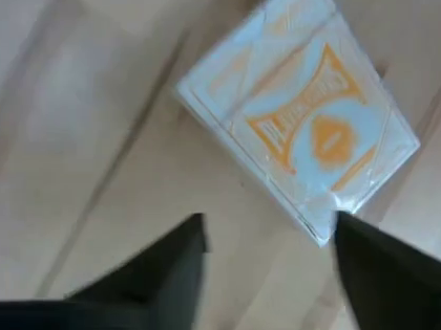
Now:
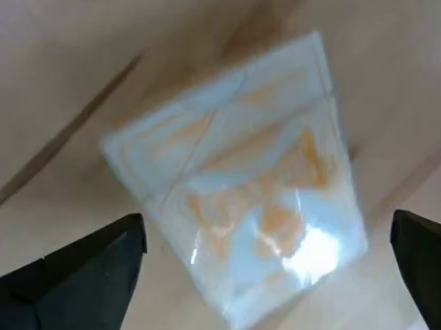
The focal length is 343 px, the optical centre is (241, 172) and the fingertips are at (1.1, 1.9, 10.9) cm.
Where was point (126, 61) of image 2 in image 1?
[177, 35]
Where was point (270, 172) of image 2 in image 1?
[308, 87]
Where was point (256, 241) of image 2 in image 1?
[315, 152]
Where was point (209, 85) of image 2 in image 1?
[243, 24]
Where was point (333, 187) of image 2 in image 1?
[366, 91]
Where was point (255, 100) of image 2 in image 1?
[278, 28]
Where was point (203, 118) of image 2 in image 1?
[242, 50]
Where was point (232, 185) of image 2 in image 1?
[280, 104]
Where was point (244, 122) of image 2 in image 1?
[273, 47]
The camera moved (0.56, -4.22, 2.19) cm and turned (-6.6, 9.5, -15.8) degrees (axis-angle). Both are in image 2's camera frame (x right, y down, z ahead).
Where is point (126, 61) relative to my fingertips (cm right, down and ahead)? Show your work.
In image 1: (177, 35)
Lens distortion: small
With the camera's turn undone = (177, 35) rotated by (6.6, -9.5, 15.8) degrees = (161, -41)
Parallax in y = -41 - 61 = -102 px
Pixels from centre = -41 - 172 = -213 px
Depth = (focal length · move down - pixels from centre · move ahead) / parallax = (343 · (-4.22) - (-213) · 2.19) / (-102) = (-1447.46 - (-466.47)) / (-102) = -980.99 / (-102) = 9.6 cm
Right of the camera = (x - centre x) · depth / focal length = (126 - 241) · 9.6 / 343 = -3.2 cm
Down from the camera = (y - centre y) · depth / focal length = (61 - 172) · 9.6 / 343 = -3.1 cm
Offset = (right, down, depth) - fingertips = (-3.2, -3.1, 9.6) - (1.1, 1.9, 10.9) = (-4.3, -5.0, -1.3) cm
Between the fingers? no
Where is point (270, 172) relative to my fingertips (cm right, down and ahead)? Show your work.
In image 1: (308, 87)
Lens distortion: small
With the camera's turn undone = (308, 87) rotated by (6.6, -9.5, 15.8) degrees = (278, 61)
Parallax in y = 61 - 172 = -111 px
Pixels from centre = 61 - 172 = -111 px
Depth = (focal length · move down - pixels from centre · move ahead) / parallax = (343 · (-4.22) - (-111) · 2.19) / (-111) = (-1447.46 - (-243.09)) / (-111) = -1204.37 / (-111) = 10.9 cm
Right of the camera = (x - centre x) · depth / focal length = (270 - 241) · 10.9 / 343 = 0.9 cm
Down from the camera = (y - centre y) · depth / focal length = (172 - 172) · 10.9 / 343 = 0.0 cm
Offset = (right, down, depth) - fingertips = (0.9, 0.0, 10.9) - (1.1, 1.9, 10.9) = (-0.2, -1.9, 0.0) cm
Between the fingers? maybe
